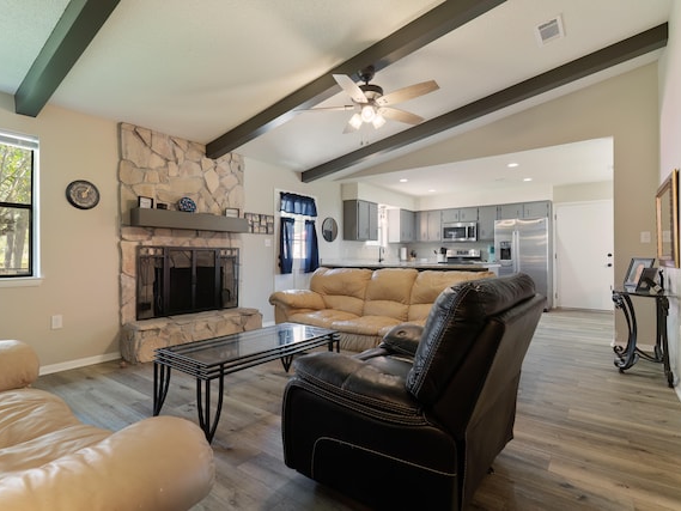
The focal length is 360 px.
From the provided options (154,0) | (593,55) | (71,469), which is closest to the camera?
(71,469)

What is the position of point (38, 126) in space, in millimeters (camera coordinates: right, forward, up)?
(-2805, 3287, 1202)

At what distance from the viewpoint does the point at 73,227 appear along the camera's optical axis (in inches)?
138

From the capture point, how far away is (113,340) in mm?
3794

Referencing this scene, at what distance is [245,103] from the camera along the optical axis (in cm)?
381

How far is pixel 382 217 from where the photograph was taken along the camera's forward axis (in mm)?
8375

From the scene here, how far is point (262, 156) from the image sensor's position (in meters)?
5.24

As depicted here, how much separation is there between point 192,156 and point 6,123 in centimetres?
177

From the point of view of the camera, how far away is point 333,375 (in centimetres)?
158

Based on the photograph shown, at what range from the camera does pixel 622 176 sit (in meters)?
4.24

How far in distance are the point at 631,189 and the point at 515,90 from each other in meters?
1.75

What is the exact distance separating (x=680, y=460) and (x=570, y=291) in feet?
19.0

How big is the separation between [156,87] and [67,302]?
7.35ft

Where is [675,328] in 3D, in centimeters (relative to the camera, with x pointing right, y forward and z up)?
(286, 315, -62)

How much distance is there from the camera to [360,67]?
10.8 feet

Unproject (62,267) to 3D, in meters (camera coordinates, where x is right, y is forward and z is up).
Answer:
(-2.70, 3.45, -0.12)

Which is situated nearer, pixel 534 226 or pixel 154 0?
pixel 154 0

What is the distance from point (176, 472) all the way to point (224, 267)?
4276mm

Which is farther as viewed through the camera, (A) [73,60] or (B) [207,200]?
(B) [207,200]

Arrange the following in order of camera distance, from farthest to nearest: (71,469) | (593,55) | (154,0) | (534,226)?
(534,226)
(593,55)
(154,0)
(71,469)

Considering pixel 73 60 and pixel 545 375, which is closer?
pixel 73 60

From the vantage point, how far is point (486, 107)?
4479mm

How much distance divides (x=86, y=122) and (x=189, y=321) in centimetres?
230
